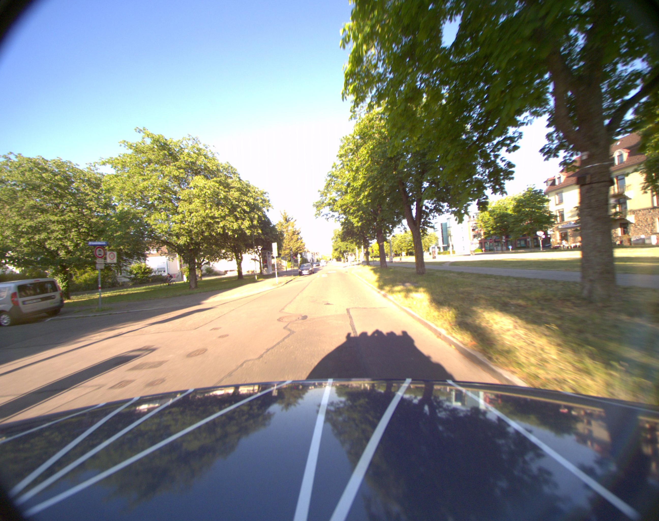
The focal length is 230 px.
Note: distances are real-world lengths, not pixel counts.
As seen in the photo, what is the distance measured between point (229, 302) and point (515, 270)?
1507cm

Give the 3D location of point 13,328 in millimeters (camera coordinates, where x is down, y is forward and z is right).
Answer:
(2759, 9746, -13345)

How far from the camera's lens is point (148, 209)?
15.7 meters

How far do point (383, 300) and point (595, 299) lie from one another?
18.4ft

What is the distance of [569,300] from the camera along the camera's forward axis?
548 cm

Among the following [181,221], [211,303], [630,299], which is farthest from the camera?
[181,221]

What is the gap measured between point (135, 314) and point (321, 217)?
19314 millimetres

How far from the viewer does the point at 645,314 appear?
13.1 feet

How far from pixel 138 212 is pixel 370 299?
1537cm

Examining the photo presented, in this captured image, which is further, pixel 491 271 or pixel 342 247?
pixel 342 247

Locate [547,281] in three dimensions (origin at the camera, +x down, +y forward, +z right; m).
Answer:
(0.66, 8.12, 7.59)

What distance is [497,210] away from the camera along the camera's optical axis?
40489 millimetres

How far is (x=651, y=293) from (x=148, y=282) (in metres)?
49.2

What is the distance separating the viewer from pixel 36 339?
22.3 ft

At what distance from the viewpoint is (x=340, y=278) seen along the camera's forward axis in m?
19.4

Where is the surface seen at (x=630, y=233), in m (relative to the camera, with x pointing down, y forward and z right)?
(-4.32, 33.48, 43.38)

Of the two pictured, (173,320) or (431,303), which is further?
(173,320)

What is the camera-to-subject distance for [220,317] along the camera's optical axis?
7800 mm

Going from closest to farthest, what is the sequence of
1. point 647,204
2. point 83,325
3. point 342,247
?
point 83,325
point 647,204
point 342,247

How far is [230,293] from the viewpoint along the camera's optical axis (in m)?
14.9

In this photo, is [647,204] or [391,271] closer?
[391,271]

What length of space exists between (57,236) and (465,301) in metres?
23.8

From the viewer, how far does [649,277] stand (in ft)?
24.4
